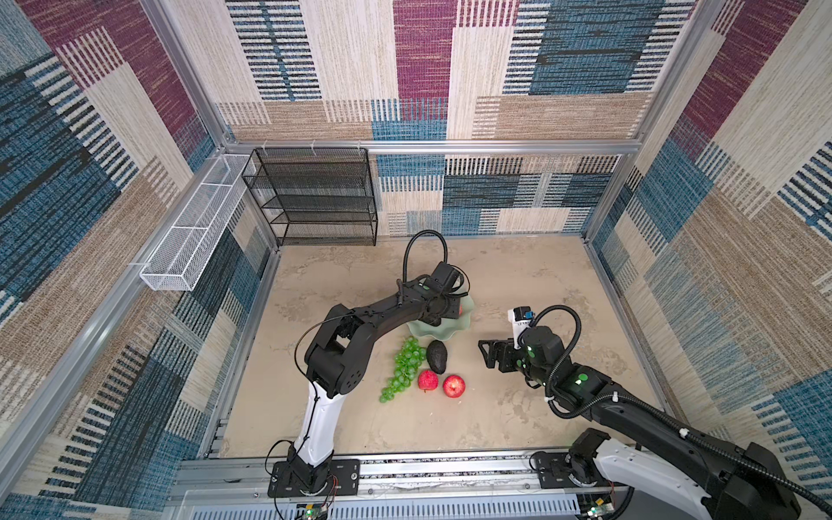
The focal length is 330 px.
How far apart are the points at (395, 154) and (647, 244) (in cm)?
79.5
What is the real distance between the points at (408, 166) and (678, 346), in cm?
90.3
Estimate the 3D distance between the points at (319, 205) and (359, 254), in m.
0.22
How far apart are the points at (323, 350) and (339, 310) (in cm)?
7.0
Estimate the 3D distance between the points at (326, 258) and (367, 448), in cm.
65.1
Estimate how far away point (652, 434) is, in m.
0.49
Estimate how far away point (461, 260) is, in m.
1.16
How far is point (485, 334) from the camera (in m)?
0.97
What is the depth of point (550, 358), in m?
0.61
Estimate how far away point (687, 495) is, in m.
0.49
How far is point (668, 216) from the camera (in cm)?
87.5
